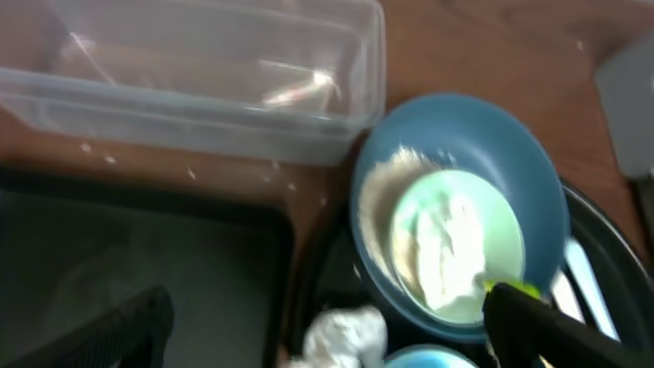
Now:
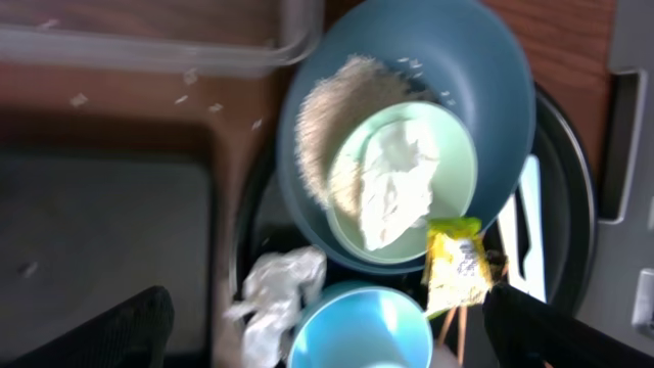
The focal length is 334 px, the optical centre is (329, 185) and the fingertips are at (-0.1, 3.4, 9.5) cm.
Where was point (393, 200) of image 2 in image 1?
[449, 257]
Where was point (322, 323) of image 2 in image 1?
out of view
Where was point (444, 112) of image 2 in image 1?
[483, 181]
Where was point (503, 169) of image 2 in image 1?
[546, 241]
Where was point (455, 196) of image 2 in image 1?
[506, 262]
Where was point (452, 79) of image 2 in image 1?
[485, 168]
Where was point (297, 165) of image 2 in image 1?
[360, 227]
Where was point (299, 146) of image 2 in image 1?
[361, 212]
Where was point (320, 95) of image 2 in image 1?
[377, 173]
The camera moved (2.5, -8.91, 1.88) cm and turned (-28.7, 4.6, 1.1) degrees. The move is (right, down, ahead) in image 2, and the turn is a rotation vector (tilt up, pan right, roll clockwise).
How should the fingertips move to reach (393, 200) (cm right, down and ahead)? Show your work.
In image 1: (449, 257)
Lens distortion: small
With the camera's turn undone = (449, 257) rotated by (28.7, -4.6, -1.1) degrees = (421, 84)
Shift in y = 84 − 200 = -116 px
Pixels from centre = 84 − 185 = -101 px
Depth = (focal length × move down − pixels from centre × move ahead) / shift = (334 × (-8.91) − (-101) × 1.88) / (-116) = (-2975.94 − (-189.88)) / (-116) = -2786.06 / (-116) = 24.0 cm
Right of the camera = (x − centre x) × depth / focal length = (393 − 329) × 24.0 / 334 = 4.6 cm
Down from the camera = (y − centre y) × depth / focal length = (200 − 185) × 24.0 / 334 = 1.1 cm
Offset = (right, down, depth) − fingertips = (4.6, 1.1, 24.0) − (-0.1, 3.4, 9.5) = (4.7, -2.3, 14.5) cm
Between the fingers? no
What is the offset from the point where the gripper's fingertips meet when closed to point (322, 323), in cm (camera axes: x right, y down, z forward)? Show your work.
In image 1: out of view, so can't triangulate
Depth ≈ 25.3 cm
Right of the camera = (x − centre x) × depth / focal length = (322 − 329) × 25.3 / 334 = -0.5 cm
Down from the camera = (y − centre y) × depth / focal length = (323 − 185) × 25.3 / 334 = 10.5 cm
Offset = (right, down, depth) − fingertips = (-0.5, 10.5, 25.3) − (-0.1, 3.4, 9.5) = (-0.4, 7.1, 15.8) cm
Between the fingers? no
